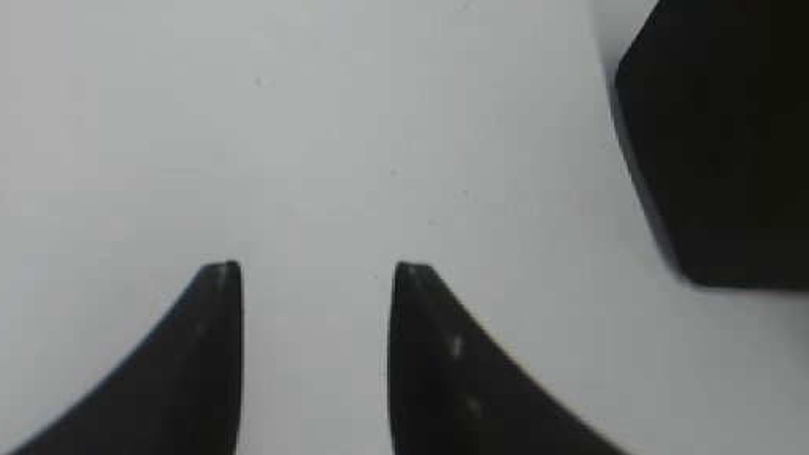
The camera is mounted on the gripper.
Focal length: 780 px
Prompt: Check whether the bag at [732, 124] sits less than 8 inches away from the jaw tips. (yes/no)
Response: No.

